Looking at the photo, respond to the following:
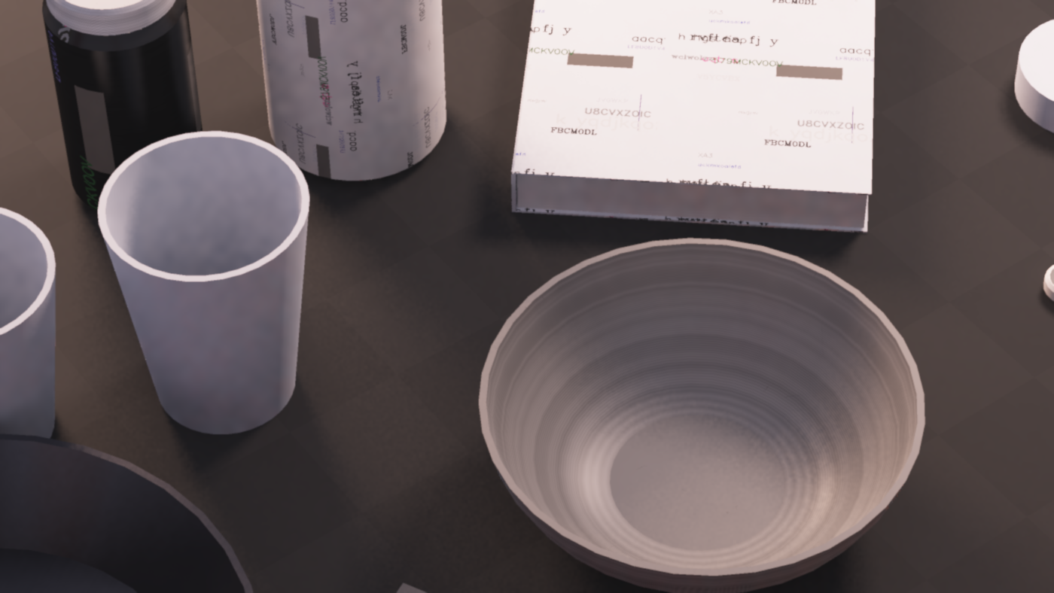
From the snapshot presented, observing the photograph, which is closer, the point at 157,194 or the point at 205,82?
the point at 157,194

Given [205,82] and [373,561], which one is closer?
[373,561]

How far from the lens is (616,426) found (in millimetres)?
1253

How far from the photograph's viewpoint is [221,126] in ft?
4.55

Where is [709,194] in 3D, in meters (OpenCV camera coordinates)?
(0.082, -0.046, 1.331)

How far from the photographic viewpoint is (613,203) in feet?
4.40

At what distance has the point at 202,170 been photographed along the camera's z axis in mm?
1238

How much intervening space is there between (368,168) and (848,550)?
29.4 cm

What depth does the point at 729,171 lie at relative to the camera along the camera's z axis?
1.33 meters

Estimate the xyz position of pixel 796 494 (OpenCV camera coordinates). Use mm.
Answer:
(112, 82, 1228)

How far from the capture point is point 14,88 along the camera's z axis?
1407mm

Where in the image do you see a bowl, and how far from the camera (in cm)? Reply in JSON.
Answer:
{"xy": [701, 414], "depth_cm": 125.9}

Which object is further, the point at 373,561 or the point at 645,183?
the point at 645,183

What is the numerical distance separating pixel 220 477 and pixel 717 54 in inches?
12.61

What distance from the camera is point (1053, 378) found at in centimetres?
127.7

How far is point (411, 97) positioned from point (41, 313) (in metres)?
0.22

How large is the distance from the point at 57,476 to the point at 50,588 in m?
0.04

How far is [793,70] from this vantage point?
1.37m
